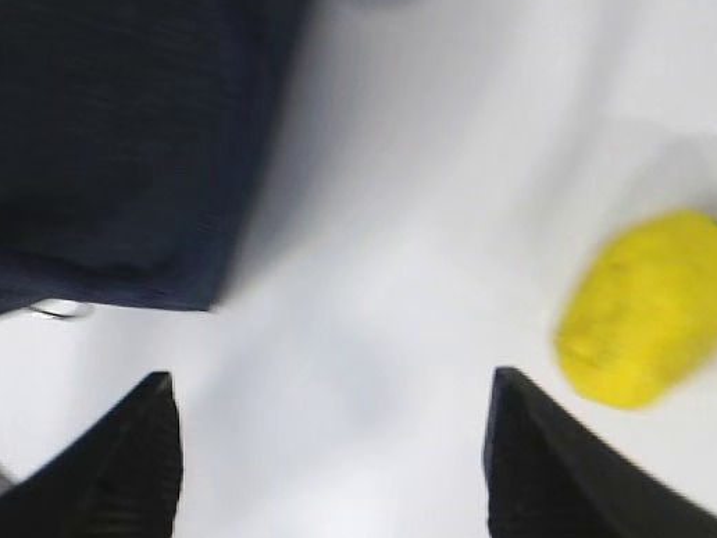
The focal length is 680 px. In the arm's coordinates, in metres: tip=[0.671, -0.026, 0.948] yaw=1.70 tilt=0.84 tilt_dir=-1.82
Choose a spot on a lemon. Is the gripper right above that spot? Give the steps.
Lemon: at (652, 306)
Where the gripper would land: (630, 308)
Offset right in the image ≈ 0.007 m
Offset up in the image ≈ 0.002 m
Image right, in the arm's axes = (cos(yaw), sin(yaw)) = (cos(1.70), sin(1.70)) = (-0.129, 0.992)
Image up, in the arm's axes = (-sin(yaw), cos(yaw)) = (-0.992, -0.129)
Move = offset right × image right + offset up × image up = 0.007 × (-0.129, 0.992) + 0.002 × (-0.992, -0.129) = (-0.003, 0.007) m
Goal = tip + move = (0.671, -0.026) + (-0.003, 0.007) = (0.668, -0.019) m
Length of the move = √((-0.003)² + 0.007²) = 0.008 m
Lined up (within 0.02 m)? 0.008 < 0.02, so yes
